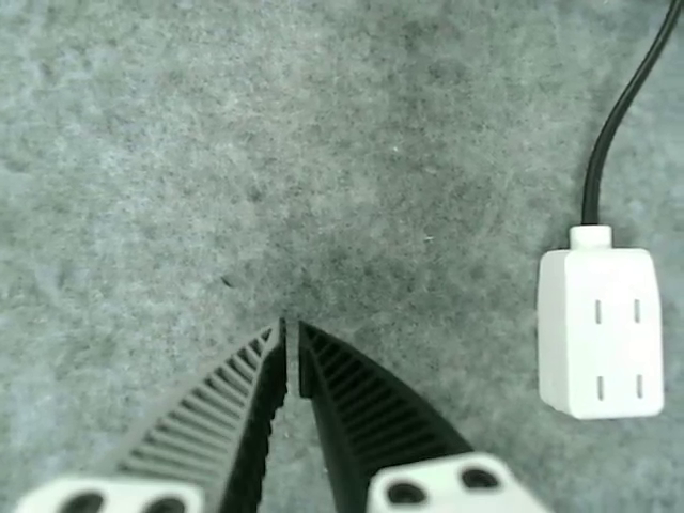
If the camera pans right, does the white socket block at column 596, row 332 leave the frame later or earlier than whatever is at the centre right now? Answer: Later.
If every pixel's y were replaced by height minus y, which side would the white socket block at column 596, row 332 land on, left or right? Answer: Right.
